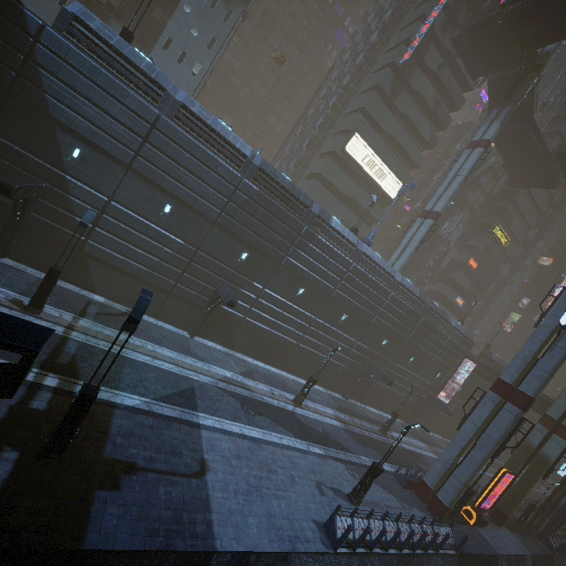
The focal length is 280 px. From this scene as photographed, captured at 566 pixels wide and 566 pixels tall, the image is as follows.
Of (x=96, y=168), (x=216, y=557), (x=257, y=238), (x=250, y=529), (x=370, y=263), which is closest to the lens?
(x=216, y=557)

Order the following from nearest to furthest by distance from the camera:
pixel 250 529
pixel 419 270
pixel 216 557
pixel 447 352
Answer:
pixel 216 557
pixel 250 529
pixel 447 352
pixel 419 270

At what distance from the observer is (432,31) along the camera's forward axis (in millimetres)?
33344

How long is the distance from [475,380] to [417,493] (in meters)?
25.4

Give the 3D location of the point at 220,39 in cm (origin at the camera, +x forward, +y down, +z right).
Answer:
(2825, -2432, -622)

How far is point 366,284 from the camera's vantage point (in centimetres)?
2678

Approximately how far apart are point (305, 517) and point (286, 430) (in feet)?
18.2

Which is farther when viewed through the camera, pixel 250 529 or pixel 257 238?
pixel 257 238

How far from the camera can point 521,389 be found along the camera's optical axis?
18.4 metres

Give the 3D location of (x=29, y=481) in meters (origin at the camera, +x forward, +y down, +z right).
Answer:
(7.70, 5.40, -6.89)

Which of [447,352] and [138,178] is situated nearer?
[138,178]

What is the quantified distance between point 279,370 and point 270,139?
157ft

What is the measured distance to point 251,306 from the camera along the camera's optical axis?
76.3 ft

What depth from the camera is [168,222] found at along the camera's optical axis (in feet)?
62.3

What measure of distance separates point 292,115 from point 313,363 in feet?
168

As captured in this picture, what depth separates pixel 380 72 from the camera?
110 ft

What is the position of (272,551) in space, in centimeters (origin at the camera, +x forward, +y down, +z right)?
(1004, 952, -36)

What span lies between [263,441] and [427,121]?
4317 cm

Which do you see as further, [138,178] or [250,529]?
[138,178]

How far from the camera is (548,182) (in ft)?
128

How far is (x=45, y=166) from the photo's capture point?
15.7 metres

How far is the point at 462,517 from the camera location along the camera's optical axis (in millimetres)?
21297

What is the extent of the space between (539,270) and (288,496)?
73.9 metres
